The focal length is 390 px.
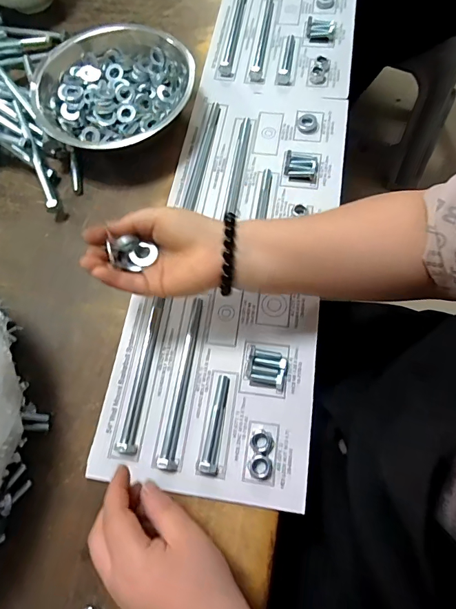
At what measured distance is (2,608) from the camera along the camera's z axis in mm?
335

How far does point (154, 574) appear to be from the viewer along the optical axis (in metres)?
0.255

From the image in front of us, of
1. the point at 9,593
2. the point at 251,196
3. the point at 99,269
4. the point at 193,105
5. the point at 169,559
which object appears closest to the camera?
the point at 169,559

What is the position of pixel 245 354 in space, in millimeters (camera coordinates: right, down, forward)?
(18, 47, 376)

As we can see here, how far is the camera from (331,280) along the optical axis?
30.7cm

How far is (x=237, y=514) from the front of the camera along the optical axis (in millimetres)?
339

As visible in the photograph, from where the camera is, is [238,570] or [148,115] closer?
[238,570]

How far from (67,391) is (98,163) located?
0.893 feet

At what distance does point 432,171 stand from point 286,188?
102.5 cm

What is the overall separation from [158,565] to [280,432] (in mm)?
138

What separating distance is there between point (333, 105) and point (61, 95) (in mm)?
328

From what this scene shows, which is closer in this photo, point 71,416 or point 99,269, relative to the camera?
point 99,269

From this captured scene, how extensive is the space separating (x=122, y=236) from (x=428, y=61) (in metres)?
0.922

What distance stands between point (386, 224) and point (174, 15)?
483 mm

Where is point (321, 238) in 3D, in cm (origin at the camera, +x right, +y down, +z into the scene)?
(7.4, -5.3, 29.9)

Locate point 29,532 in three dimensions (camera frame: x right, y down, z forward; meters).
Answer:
(-0.166, 0.189, 0.349)

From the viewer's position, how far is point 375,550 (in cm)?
25.6

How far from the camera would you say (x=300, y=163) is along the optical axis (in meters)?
0.432

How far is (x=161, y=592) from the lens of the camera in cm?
25.2

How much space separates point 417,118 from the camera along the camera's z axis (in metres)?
1.015

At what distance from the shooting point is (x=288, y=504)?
1.095 feet

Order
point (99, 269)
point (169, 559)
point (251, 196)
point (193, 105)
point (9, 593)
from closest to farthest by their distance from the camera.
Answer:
point (169, 559) → point (99, 269) → point (9, 593) → point (251, 196) → point (193, 105)

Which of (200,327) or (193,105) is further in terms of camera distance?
(193,105)
